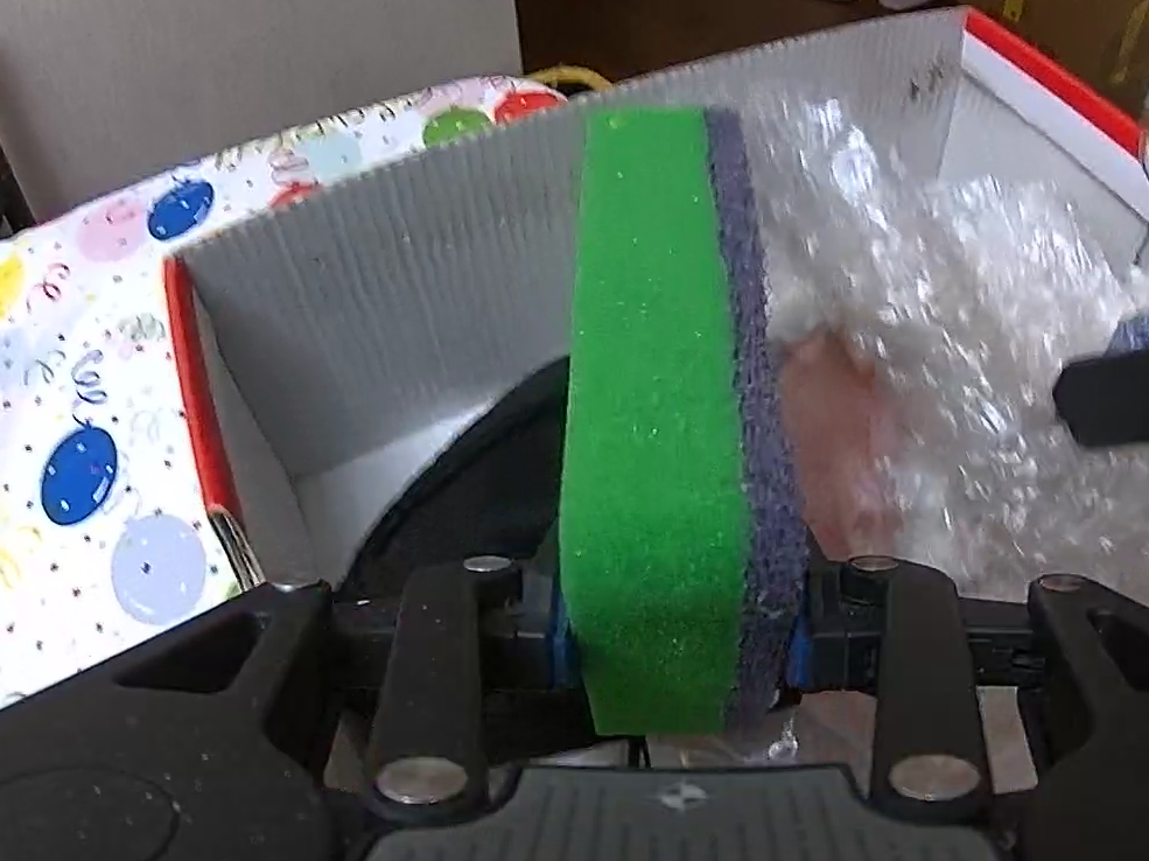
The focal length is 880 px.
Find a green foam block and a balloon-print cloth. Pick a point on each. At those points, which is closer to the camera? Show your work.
Green foam block: at (652, 487), depth ≈ 10.2 cm
Balloon-print cloth: at (11, 403), depth ≈ 29.2 cm
Compare the depths: 10.2 < 29.2
Closer: green foam block
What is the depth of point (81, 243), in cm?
35.8
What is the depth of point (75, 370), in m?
0.307
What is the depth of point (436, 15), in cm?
115.1
